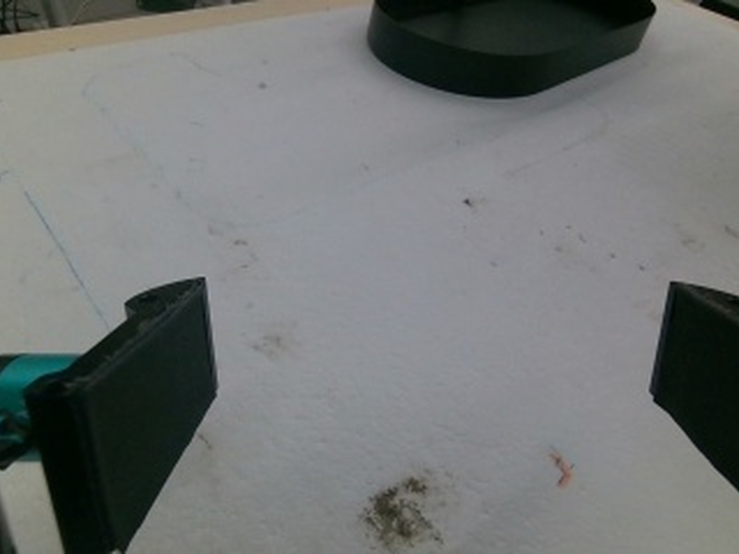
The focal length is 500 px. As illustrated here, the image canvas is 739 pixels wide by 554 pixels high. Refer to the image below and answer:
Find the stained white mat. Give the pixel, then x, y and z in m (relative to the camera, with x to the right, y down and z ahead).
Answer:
(391, 287), at (0.009, 0.004, 0.212)

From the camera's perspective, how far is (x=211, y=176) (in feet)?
0.822

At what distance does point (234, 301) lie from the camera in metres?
0.197

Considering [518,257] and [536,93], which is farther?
[536,93]

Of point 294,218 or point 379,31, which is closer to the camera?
point 294,218

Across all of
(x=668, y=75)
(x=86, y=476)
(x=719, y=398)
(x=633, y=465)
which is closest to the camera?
(x=86, y=476)

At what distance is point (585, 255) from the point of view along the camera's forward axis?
24.1 cm

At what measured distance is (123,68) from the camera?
0.319m

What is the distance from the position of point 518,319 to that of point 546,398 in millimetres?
37

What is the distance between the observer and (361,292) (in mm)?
207

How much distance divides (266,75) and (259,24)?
0.291 feet

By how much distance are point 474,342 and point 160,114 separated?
0.715 feet

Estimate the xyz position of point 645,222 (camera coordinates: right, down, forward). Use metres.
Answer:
(0.150, -0.029, 0.267)

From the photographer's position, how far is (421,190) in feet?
0.863

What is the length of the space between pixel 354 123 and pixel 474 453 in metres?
0.210

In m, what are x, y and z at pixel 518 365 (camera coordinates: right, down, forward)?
(0.057, 0.034, 0.190)

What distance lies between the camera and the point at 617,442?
0.562ft

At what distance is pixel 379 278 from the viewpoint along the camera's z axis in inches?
8.44
